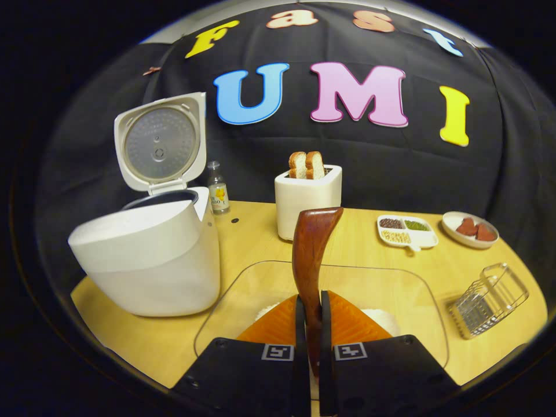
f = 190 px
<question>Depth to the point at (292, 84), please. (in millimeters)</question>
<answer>Around 546 millimeters.</answer>
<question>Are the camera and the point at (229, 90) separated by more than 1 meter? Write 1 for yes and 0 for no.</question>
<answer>0</answer>
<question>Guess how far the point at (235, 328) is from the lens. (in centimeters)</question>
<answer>About 20.9 centimeters.</answer>
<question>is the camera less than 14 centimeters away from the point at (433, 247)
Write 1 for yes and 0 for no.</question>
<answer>0</answer>
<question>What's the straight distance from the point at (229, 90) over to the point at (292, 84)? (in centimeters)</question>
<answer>They're about 27.1 centimeters apart.</answer>
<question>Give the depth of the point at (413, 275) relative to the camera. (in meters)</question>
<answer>Roughly 0.249 meters.</answer>
